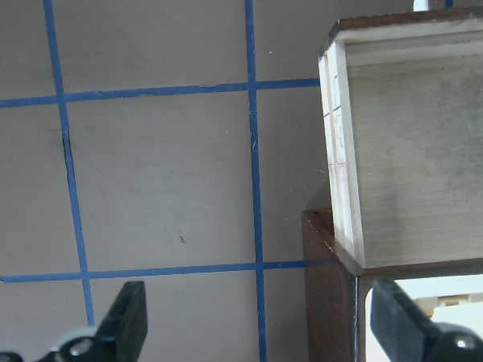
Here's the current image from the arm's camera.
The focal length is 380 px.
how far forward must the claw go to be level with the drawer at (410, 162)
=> Approx. 22.0 centimetres.
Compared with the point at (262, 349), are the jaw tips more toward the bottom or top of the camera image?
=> Top.
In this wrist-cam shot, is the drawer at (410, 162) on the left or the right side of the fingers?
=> Right.
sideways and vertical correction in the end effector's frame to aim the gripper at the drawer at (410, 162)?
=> 15.8 centimetres right / 2.4 centimetres up.
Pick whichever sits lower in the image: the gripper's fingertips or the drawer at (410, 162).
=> The gripper's fingertips.
